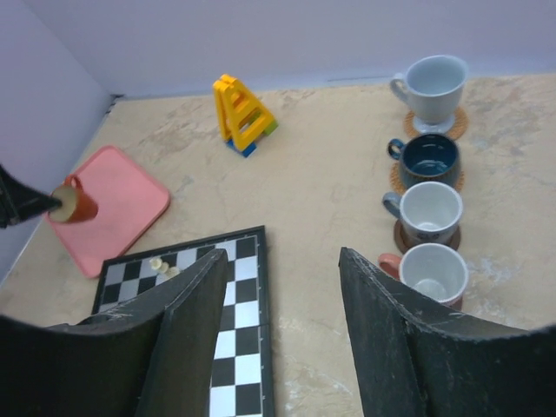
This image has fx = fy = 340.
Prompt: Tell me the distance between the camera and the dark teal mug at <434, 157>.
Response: The depth is 499 millimetres.

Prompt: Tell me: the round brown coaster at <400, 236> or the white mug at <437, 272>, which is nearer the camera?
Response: The white mug, it seems.

